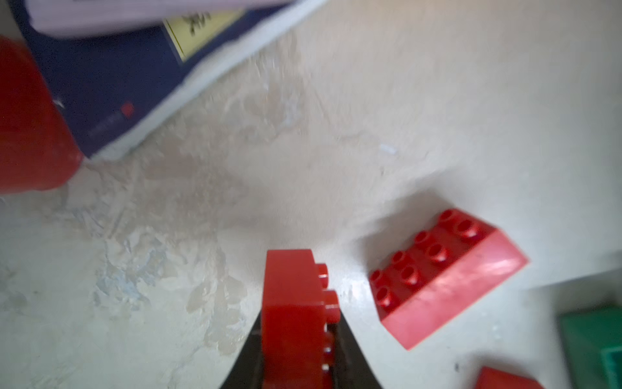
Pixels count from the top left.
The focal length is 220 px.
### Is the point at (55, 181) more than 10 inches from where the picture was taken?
no

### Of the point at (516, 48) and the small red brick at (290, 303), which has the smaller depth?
The small red brick at (290, 303) is the nearer one.

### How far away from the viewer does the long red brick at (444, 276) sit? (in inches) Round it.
Around 4 inches.

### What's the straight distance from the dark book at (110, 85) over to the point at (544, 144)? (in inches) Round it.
Estimated: 9 inches.

